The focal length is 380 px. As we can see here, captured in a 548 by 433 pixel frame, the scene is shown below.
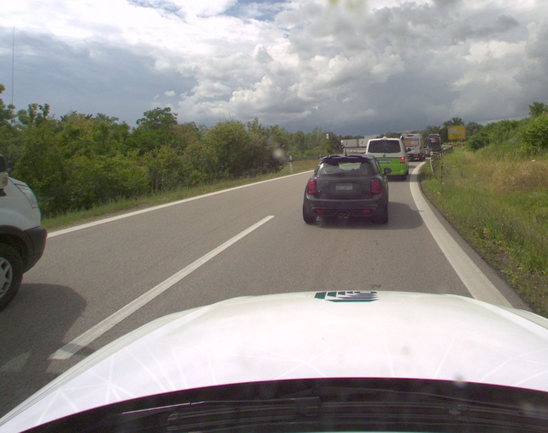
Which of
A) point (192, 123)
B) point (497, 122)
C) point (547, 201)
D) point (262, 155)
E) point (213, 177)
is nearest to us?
point (547, 201)

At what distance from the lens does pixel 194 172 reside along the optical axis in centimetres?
2401

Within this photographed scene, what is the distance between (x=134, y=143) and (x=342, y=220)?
63276 mm

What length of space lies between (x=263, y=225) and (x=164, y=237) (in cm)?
179

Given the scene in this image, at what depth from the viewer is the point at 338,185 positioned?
7354 mm

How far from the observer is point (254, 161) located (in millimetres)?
30659

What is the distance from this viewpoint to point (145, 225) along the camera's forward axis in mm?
8591

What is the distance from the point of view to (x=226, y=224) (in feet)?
27.3

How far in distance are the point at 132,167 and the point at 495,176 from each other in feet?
56.1

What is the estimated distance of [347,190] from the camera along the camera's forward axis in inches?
291

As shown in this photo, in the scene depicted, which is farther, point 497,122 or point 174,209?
point 497,122

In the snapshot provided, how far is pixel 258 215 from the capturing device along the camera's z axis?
9174 mm

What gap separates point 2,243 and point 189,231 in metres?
3.66

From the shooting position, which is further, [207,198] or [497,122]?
[497,122]

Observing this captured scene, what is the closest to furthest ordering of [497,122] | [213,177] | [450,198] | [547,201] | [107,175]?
[547,201] < [450,198] < [107,175] < [213,177] < [497,122]

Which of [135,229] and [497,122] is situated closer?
[135,229]

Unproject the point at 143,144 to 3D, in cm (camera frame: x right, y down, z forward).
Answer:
(-2088, -1194, 6596)

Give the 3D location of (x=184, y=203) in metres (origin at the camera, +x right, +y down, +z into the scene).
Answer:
(-2.55, -0.45, 11.87)

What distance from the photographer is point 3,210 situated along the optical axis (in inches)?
169

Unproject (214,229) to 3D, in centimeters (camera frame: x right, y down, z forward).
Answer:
(-112, 19, 794)

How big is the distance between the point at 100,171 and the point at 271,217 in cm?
1175

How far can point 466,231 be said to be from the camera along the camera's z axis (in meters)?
6.56

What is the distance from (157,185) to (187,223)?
1449 centimetres
